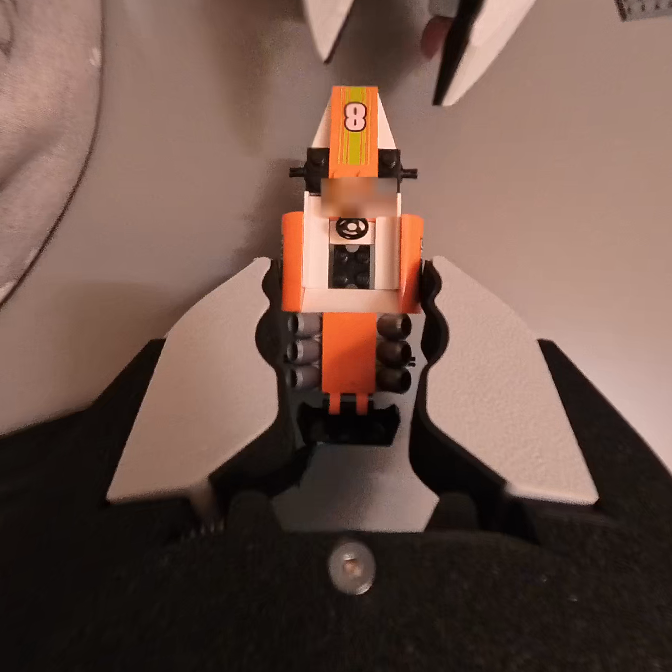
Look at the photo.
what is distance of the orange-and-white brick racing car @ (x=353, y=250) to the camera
around 5.1 in
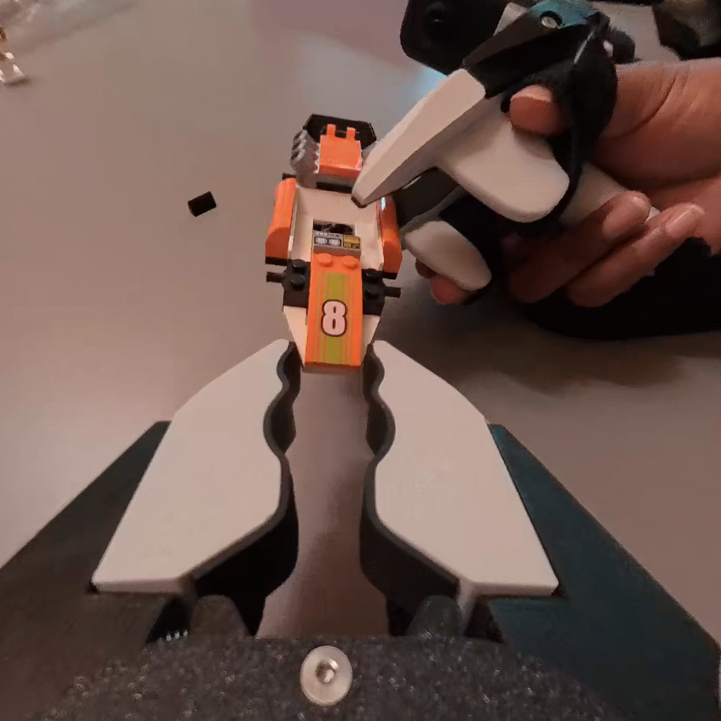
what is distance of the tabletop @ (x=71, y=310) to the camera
around 8.3 in
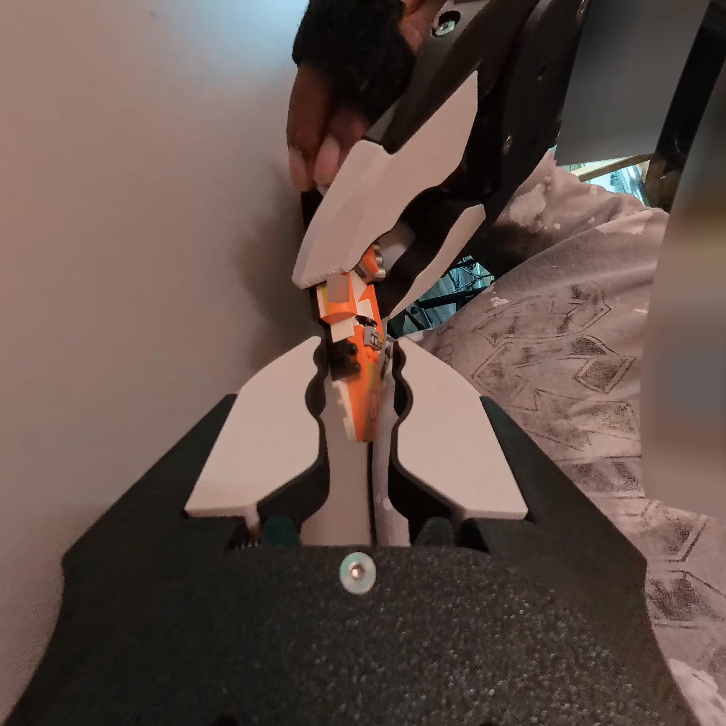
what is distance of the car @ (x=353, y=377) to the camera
around 4.9 in
